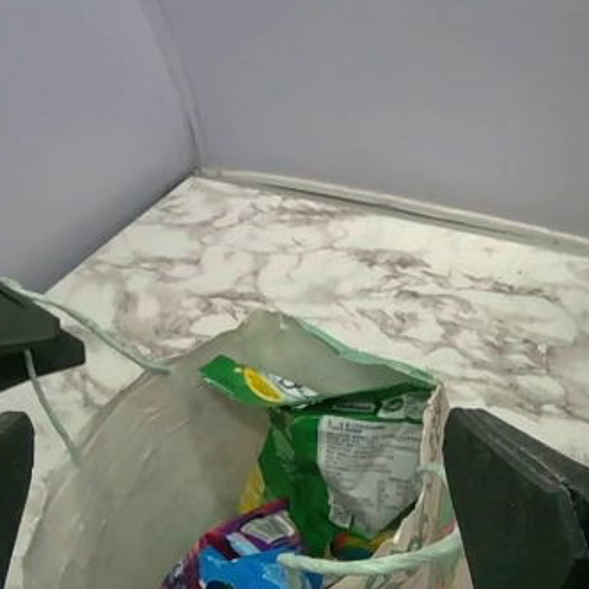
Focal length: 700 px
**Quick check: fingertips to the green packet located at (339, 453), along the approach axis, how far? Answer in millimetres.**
Around 98 mm

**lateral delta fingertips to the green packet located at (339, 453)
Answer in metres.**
Right 0.044 m

